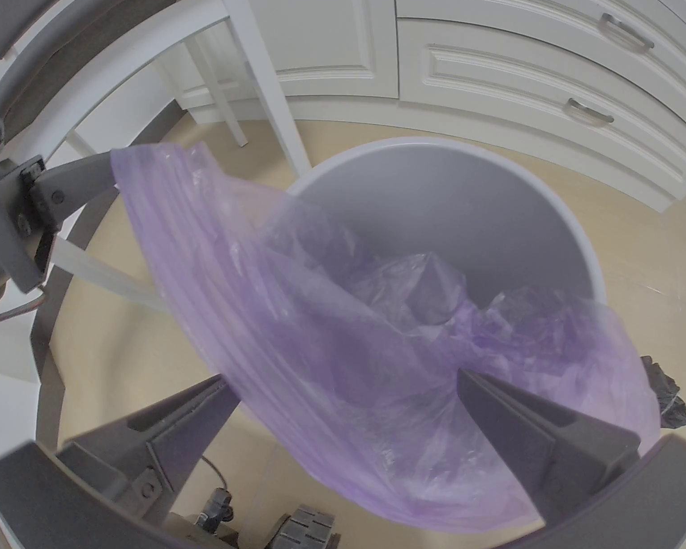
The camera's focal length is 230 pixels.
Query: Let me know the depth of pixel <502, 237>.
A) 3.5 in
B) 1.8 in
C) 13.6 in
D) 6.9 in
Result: D) 6.9 in
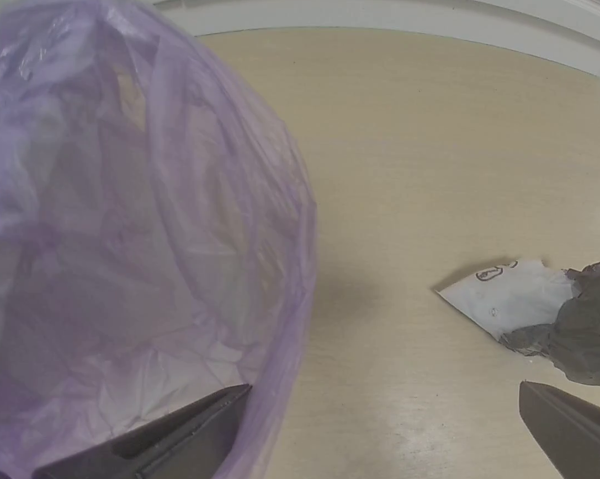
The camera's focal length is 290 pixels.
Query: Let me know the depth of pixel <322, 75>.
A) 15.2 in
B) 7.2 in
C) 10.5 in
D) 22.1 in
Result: A) 15.2 in
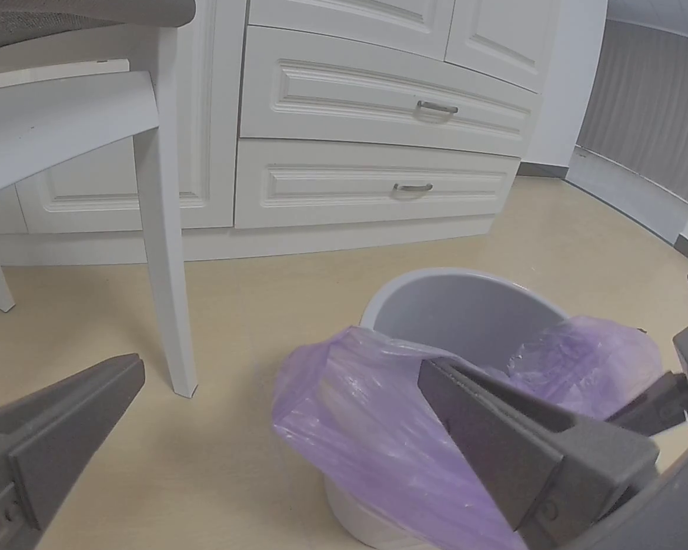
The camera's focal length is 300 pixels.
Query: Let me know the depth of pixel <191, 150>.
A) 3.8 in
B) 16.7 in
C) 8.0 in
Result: B) 16.7 in
